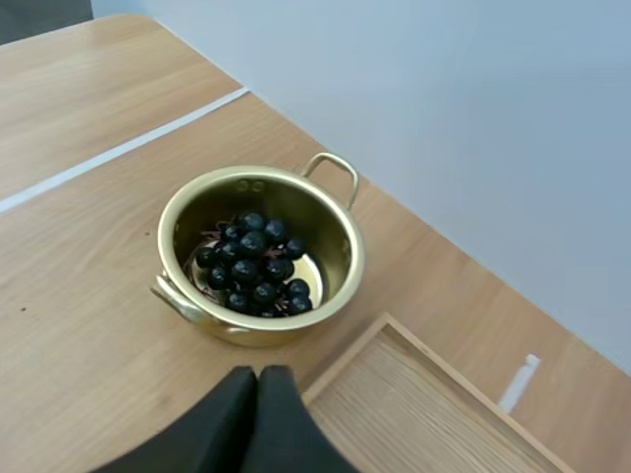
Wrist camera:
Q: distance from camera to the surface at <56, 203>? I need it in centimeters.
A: 46.9 centimetres.
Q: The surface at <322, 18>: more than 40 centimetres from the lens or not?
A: Yes.
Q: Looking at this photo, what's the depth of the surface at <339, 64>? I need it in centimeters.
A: 52.8 centimetres.
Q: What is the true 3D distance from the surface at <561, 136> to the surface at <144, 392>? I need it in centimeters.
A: 38.7 centimetres.
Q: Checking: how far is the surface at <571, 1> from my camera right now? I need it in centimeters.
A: 36.0 centimetres.
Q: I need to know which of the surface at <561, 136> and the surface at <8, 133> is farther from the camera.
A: The surface at <8, 133>.
